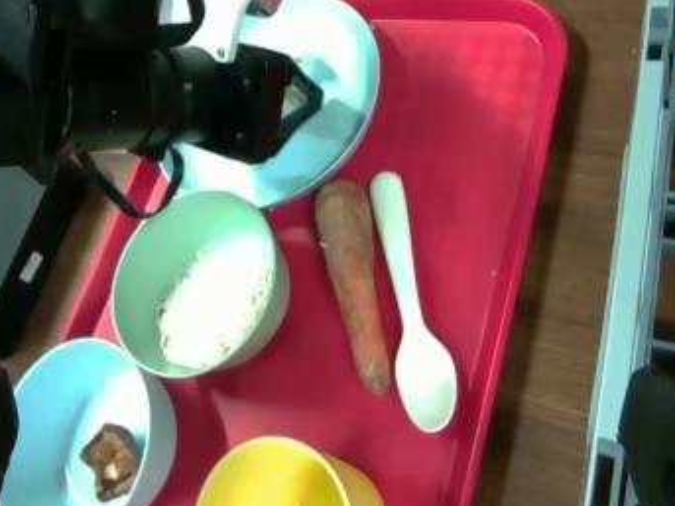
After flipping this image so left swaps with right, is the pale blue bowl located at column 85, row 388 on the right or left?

right

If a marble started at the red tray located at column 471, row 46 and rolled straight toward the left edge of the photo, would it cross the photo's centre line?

yes

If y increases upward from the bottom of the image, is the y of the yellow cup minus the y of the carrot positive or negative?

negative

